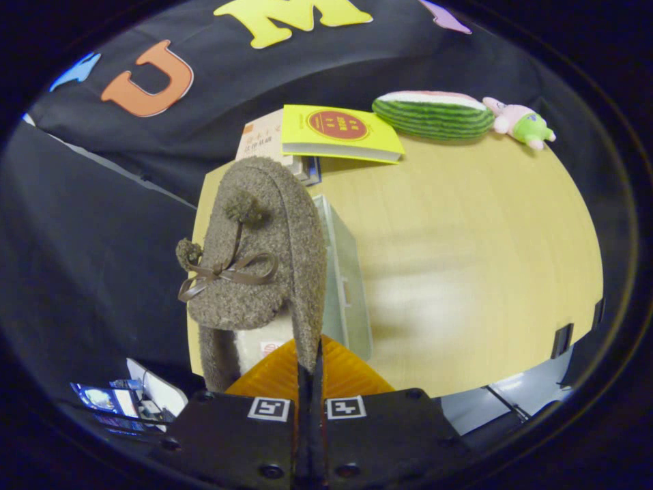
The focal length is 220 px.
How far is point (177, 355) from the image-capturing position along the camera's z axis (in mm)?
728

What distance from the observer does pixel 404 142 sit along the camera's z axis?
49.7cm

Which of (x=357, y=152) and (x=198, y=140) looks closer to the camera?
(x=357, y=152)

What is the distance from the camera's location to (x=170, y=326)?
74.2 centimetres

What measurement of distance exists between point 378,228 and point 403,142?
0.289 meters

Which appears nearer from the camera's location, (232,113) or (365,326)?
(365,326)

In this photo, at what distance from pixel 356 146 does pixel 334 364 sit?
43.9 centimetres

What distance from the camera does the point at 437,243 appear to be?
38.2cm

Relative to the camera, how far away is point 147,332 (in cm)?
62.9

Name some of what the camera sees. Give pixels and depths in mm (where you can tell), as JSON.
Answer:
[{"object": "wooden table", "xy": [464, 272], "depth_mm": 343}, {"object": "watermelon plush", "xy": [433, 114], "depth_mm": 352}, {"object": "brown fuzzy slipper", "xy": [260, 258]}, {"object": "clear plastic storage box", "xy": [346, 286]}, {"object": "yellow book", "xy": [338, 132], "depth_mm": 424}]

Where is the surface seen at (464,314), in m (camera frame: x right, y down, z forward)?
(0.240, 0.132, 0.316)

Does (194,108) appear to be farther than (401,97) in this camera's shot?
Yes

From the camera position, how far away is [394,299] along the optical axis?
37.2 cm

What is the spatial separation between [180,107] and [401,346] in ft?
3.072

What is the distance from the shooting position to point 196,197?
0.935 m

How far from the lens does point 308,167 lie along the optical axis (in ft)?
1.618

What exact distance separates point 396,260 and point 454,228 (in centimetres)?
13.7

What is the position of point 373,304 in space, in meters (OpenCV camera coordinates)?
(0.086, 0.120, 0.382)
